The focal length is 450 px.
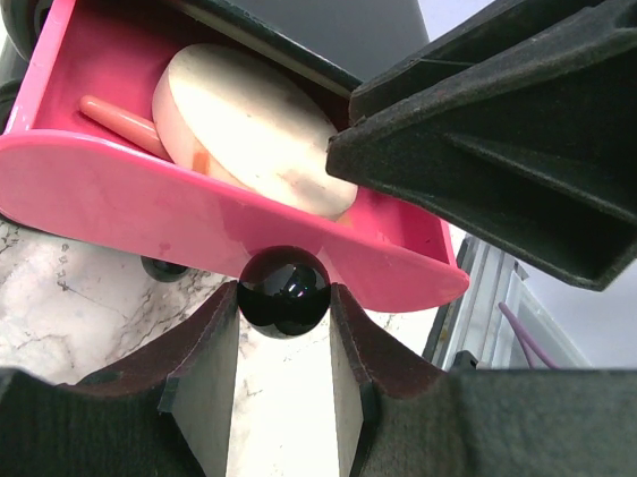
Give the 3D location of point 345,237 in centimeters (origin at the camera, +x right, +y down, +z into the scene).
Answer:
(0.8, 0.0, 14.4)

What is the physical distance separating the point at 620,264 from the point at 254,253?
102mm

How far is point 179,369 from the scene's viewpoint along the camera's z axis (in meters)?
0.078

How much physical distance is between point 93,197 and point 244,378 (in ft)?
0.677

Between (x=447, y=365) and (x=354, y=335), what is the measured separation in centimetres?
37.6

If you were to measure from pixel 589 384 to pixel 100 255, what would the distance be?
27.7 centimetres

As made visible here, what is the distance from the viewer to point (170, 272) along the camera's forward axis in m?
0.251

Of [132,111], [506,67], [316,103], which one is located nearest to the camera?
[506,67]

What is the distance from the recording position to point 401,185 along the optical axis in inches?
5.11

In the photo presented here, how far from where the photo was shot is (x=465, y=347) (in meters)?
0.471

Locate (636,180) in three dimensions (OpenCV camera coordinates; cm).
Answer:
(7.2, -1.3, 10.2)

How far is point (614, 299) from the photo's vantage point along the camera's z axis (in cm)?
57.8

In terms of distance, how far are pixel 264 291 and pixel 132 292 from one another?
166mm

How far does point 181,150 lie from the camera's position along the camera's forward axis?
5.71 inches

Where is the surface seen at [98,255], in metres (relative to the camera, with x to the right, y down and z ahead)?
(-0.134, 0.010, 0.264)

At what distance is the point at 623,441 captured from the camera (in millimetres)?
31

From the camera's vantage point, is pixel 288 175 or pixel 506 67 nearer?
pixel 506 67

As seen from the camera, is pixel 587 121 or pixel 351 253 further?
pixel 351 253

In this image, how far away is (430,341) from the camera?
0.441 meters

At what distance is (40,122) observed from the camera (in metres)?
0.116

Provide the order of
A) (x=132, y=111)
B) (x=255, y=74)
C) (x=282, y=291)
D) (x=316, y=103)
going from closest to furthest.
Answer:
(x=282, y=291), (x=132, y=111), (x=255, y=74), (x=316, y=103)

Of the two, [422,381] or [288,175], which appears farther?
[288,175]
